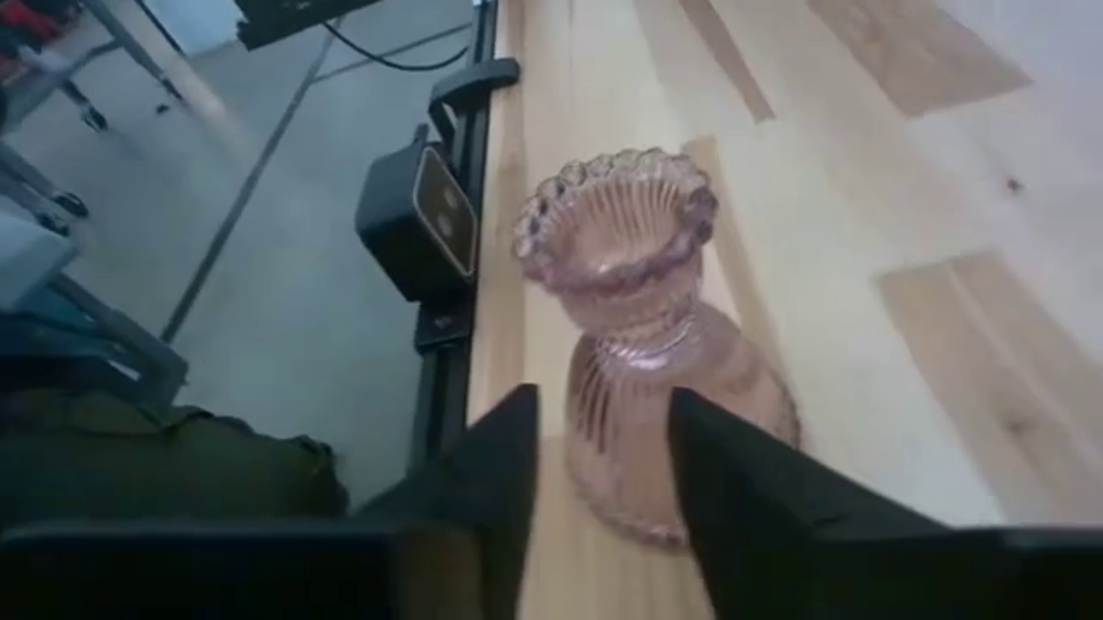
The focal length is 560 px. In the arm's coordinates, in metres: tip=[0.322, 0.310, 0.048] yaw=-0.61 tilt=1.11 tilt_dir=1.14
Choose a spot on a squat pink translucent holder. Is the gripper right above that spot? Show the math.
Squat pink translucent holder: at (647, 345)
Spot straight below the gripper: (652, 493)
Error right in the image ≈ 0.010 m
Error up in the image ≈ 0.012 m
Image right, in the arm's axes = (cos(yaw), sin(yaw)) = (cos(-0.61), sin(-0.61)) = (0.820, -0.573)
Image up, in the arm's axes = (-sin(yaw), cos(yaw)) = (0.573, 0.820)
Move = error right × image right + error up × image up = 0.010 × (0.820, -0.573) + 0.012 × (0.573, 0.820) = (0.015, 0.004) m
Target = tip + move = (0.322, 0.310) + (0.015, 0.004) = (0.337, 0.314) m
Distance to move = √(0.015² + 0.004²) = 0.016 m
Lined up (within 0.02 m)? 0.016 < 0.02, so yes
